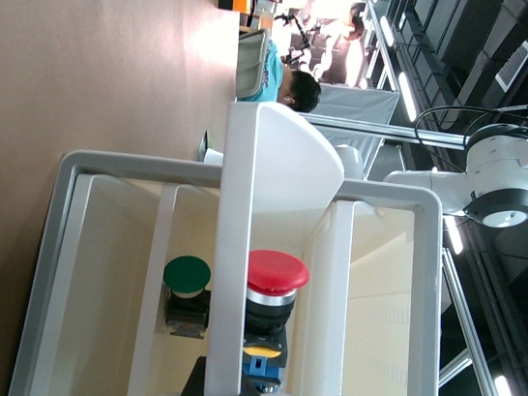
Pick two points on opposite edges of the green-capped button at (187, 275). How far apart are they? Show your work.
Real size: about 3.2 cm
Edges: (187, 256), (187, 293)
Size in the image = 293 - 256 = 37 px
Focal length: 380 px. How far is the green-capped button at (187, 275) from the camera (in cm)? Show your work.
Depth = focal length * real size / size in the image = 380 * 3.2 / 37 = 32.9 cm
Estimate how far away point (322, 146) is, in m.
0.187
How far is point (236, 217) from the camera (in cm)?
13.8
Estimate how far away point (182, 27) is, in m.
0.581
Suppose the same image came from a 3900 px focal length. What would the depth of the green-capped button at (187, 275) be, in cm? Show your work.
Depth = focal length * real size / size in the image = 3900 * 3.2 / 37 = 337.3 cm
